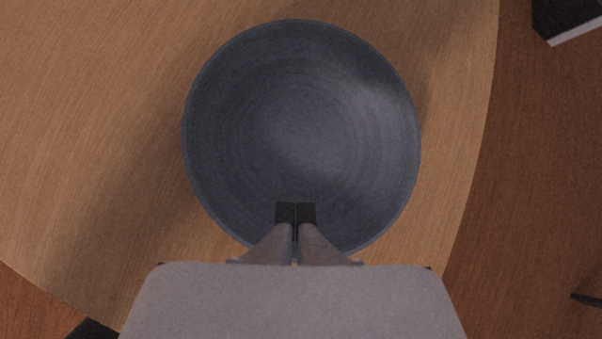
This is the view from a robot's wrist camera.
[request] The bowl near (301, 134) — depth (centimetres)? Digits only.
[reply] 22.4
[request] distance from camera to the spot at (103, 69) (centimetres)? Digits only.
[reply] 19.4
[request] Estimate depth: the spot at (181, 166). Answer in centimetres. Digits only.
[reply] 20.5
